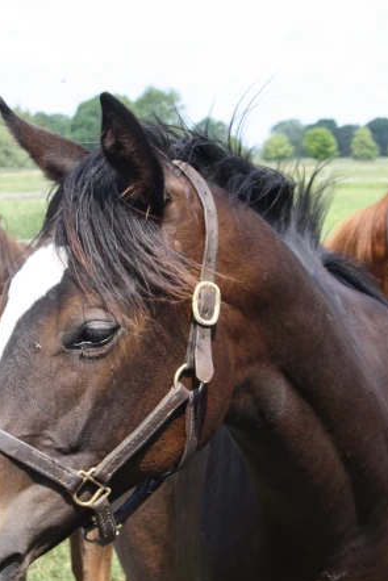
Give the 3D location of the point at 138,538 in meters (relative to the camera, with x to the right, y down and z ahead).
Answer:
(-0.18, 0.83, 3.32)

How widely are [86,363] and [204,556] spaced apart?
93cm

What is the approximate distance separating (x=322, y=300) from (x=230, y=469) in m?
0.57

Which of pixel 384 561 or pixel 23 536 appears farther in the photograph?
pixel 384 561

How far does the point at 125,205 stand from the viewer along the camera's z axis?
1.96 meters

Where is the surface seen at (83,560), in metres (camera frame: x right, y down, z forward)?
(-0.48, 1.17, 4.30)

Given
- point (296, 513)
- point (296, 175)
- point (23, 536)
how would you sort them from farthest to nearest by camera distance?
point (296, 175), point (296, 513), point (23, 536)

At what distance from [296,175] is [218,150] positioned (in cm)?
41

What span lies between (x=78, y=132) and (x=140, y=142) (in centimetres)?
261

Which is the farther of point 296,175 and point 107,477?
point 296,175

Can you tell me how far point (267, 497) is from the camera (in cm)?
229

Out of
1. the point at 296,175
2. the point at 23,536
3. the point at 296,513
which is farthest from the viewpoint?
the point at 296,175

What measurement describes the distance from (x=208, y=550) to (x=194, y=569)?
0.18 metres

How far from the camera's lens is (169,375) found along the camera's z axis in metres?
1.93

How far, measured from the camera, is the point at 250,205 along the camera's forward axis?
2324 millimetres

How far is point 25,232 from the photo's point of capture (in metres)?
14.5

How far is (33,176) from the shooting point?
27.1 metres

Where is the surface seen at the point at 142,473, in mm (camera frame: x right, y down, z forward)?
(-100, 358, 1950)

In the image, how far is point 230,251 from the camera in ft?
6.71

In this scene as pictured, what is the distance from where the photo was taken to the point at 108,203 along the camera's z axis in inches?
76.8

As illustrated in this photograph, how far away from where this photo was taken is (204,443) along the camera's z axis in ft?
6.57

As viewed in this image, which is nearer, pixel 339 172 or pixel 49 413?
pixel 49 413

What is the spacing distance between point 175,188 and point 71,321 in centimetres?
37
